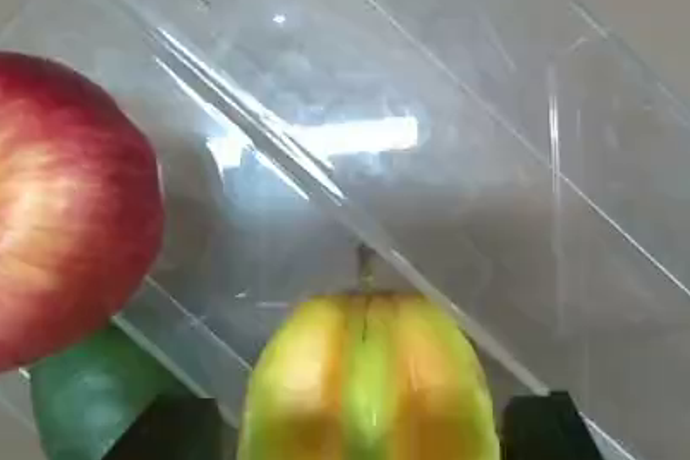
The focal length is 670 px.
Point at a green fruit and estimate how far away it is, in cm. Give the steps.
Pixel: (95, 400)
Endpoints: (39, 436), (145, 351)
Size in the image = sqrt((145 - 39)**2 + (436 - 351)**2) = 136 px
True size ~ 4.5 cm
Depth = focal length * true size / size in the image = 670 * 4.5 / 136 = 22.2 cm
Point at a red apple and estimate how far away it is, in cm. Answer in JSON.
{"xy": [0, 208], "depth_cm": 14.4}
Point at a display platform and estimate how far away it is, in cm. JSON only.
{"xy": [541, 175], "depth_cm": 30.8}
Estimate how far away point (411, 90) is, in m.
0.304
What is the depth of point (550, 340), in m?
0.311
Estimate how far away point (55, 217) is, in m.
0.146
